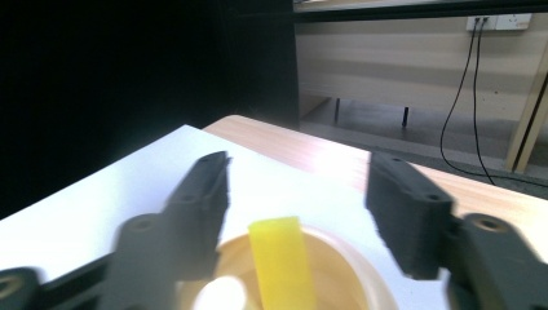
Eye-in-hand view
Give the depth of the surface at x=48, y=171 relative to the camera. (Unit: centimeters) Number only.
74.7
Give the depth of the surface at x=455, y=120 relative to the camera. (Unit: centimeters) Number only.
160.9
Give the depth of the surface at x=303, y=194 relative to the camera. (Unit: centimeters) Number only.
30.0
